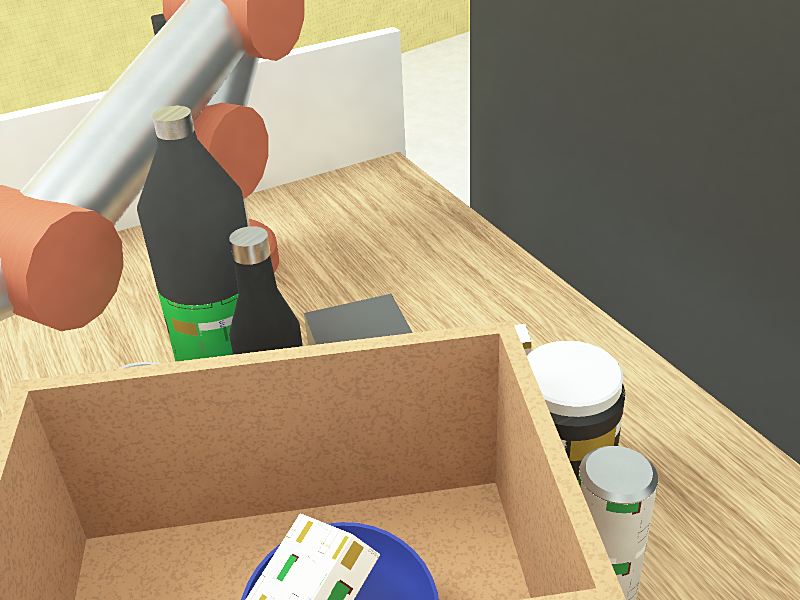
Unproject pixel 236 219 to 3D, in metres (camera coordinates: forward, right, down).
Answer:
(0.725, -0.136, -0.067)

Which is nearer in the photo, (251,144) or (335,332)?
(335,332)

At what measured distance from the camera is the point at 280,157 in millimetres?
1221

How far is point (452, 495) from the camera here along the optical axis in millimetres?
757

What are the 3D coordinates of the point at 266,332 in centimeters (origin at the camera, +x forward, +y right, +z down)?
(71.1, -10.9, 2.7)

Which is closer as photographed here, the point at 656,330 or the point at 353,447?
the point at 353,447

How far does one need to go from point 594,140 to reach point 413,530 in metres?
0.600

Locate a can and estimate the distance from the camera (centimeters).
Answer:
(621, 507), 58.2 centimeters

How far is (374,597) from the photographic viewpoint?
2.143 ft

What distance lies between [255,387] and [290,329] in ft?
0.244

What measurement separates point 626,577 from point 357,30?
3.468m

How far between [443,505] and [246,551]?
170 millimetres

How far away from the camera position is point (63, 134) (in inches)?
41.77

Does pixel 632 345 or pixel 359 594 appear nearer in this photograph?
pixel 359 594

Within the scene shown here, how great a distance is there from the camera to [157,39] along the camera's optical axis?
0.881 m

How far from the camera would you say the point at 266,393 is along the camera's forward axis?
26.45 inches

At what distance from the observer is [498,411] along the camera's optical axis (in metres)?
0.712

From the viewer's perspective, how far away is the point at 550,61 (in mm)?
1141
